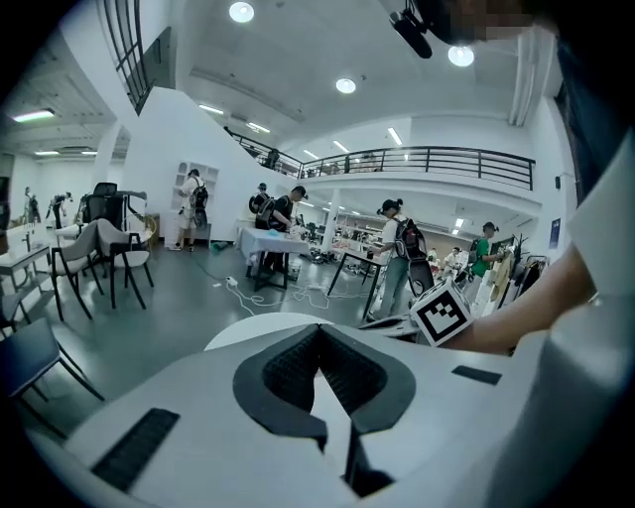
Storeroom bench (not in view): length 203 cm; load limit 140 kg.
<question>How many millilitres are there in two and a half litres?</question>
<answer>2,500 millilitres</answer>
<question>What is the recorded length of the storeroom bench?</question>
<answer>203 cm</answer>
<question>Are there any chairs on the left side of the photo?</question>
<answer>Yes, there are chairs on the left side of the photo.</answer>
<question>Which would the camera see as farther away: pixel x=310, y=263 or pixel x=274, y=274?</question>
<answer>pixel x=310, y=263</answer>
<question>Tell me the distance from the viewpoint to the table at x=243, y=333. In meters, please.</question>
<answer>~0.40 m</answer>
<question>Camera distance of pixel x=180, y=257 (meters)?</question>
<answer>~2.21 m</answer>
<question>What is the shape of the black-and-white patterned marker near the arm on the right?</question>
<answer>The marker is square.</answer>
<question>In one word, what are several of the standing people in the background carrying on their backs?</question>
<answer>Backpacks</answer>
